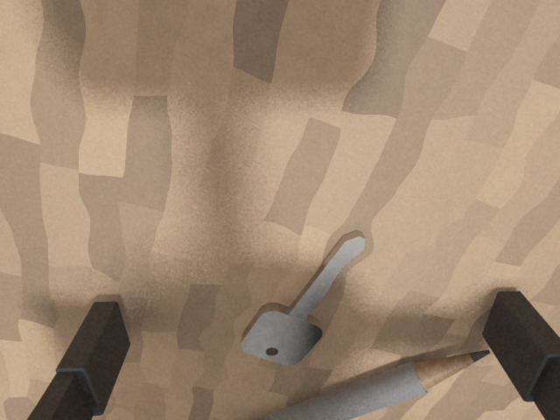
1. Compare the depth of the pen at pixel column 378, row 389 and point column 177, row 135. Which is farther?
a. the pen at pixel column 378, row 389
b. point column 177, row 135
a.
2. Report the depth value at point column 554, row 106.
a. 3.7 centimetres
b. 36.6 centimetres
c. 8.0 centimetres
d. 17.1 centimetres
c.
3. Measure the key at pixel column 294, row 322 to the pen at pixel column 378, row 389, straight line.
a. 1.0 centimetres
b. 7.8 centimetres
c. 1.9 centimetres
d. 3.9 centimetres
d.
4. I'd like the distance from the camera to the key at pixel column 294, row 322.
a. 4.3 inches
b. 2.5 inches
a.
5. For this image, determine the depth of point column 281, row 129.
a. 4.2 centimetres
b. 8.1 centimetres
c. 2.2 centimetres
b.
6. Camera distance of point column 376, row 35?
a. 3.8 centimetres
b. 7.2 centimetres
b.
